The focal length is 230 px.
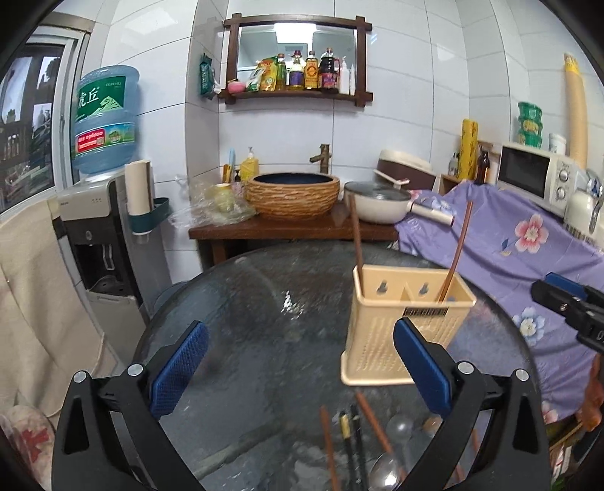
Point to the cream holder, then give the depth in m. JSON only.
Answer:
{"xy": [377, 340], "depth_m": 0.239}

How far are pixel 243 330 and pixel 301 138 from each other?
102.3cm

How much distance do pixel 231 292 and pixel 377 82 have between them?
124.0cm

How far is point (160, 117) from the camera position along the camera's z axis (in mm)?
644

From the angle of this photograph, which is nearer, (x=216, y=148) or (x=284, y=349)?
(x=284, y=349)

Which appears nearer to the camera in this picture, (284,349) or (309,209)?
(284,349)

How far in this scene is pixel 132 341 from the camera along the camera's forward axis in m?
0.76

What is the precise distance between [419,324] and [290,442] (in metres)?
0.21

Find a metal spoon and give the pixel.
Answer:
(385, 468)

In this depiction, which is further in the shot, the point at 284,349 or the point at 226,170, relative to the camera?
the point at 226,170

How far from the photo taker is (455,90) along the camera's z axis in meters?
0.92

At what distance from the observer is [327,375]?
30.4 centimetres

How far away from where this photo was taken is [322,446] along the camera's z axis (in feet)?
0.67

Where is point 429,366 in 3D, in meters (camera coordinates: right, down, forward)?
(0.048, 0.042, 0.070)

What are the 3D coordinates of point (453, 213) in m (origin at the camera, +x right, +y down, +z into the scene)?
(0.603, -0.162, 0.767)

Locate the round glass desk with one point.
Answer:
[245, 302]

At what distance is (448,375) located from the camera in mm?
61

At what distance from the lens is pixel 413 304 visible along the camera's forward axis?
21.1cm

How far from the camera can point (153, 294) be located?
0.81 meters

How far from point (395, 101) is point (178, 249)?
1330 mm
